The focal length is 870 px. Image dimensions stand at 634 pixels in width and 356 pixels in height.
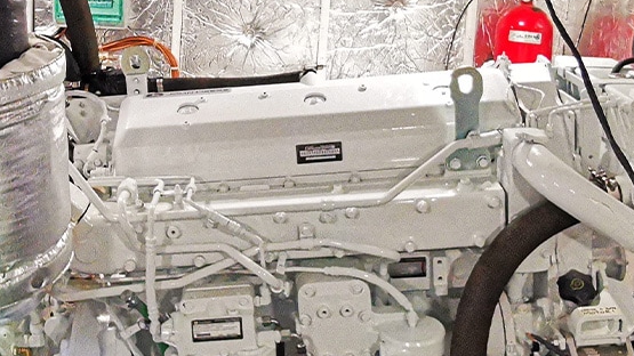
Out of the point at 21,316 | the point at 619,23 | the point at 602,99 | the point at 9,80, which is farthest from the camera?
the point at 619,23

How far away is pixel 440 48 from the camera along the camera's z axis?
16.2ft

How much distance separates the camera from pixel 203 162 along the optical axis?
239cm

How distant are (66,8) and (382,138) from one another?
1.34m

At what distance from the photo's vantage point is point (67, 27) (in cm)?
312

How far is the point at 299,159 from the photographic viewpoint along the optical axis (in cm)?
240

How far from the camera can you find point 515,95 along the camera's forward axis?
2523 mm

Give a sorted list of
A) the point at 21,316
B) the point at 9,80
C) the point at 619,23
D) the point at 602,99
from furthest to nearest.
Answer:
the point at 619,23, the point at 602,99, the point at 21,316, the point at 9,80

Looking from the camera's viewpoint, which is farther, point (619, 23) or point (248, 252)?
point (619, 23)

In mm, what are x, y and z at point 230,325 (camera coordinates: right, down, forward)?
(-234, 387, 2330)

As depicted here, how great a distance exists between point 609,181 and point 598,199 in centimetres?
20

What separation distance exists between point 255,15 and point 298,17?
244 millimetres

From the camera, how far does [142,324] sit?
241cm

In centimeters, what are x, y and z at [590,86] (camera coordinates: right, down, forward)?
(56, -20, 187)

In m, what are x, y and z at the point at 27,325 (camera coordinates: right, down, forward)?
(-0.79, 0.40, 2.33)

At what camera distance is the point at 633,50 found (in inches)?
141

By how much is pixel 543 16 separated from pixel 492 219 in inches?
97.1

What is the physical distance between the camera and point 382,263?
2.42 metres

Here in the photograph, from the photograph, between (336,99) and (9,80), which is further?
(336,99)

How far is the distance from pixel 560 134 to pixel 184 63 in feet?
9.15

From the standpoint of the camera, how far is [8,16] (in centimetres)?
173

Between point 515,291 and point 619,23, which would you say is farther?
point 619,23

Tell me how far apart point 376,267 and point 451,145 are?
390mm
